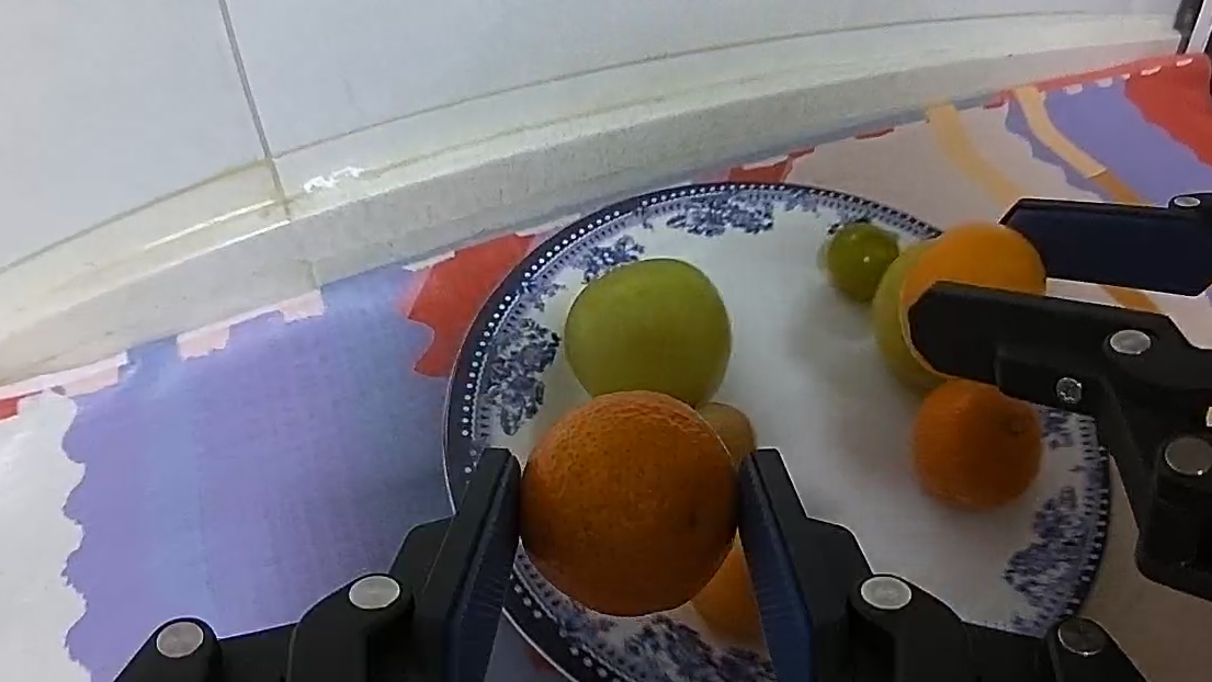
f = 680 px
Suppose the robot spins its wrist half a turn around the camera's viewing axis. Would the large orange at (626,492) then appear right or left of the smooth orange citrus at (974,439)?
right

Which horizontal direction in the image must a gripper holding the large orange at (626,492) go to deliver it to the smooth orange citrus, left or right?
right

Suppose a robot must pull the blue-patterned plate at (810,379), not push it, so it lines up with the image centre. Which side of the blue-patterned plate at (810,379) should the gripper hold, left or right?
left

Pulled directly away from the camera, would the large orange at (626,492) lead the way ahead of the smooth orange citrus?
no

